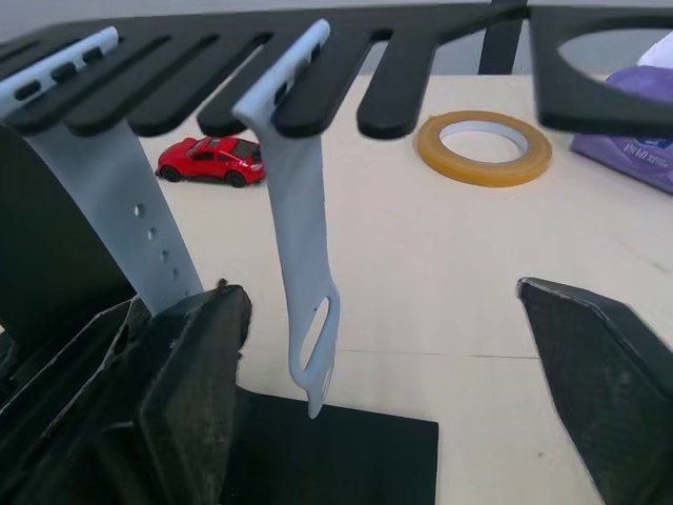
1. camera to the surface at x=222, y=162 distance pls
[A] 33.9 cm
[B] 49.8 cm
[A]
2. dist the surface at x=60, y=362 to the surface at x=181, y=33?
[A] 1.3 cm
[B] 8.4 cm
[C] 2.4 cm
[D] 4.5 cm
[B]
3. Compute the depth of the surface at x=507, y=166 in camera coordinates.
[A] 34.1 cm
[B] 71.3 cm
[A]
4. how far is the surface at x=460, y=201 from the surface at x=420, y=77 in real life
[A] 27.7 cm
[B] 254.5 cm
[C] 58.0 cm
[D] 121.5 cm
[A]
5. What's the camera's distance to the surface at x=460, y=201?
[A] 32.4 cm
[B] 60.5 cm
[A]
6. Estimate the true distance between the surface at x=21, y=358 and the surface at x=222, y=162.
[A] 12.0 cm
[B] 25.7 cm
[B]
